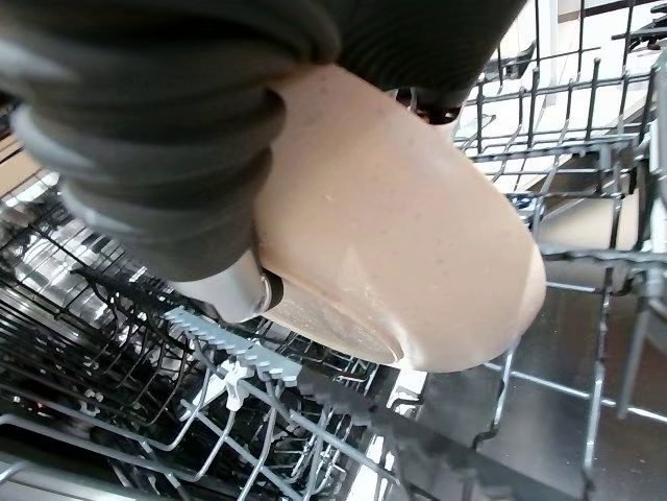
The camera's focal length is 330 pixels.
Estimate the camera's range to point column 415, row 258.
Around 0.094 meters

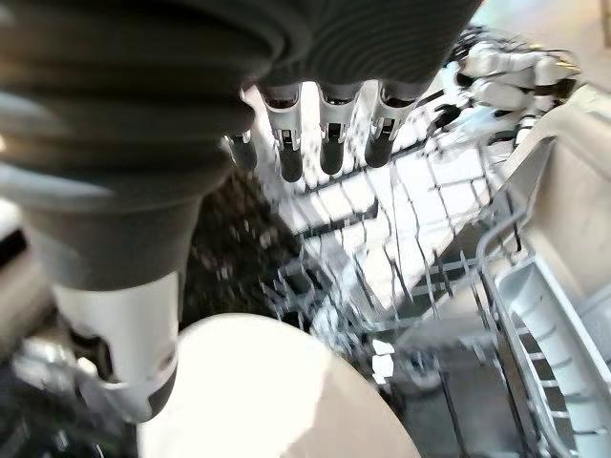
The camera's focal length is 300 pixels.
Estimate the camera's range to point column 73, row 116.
Around 0.045 meters

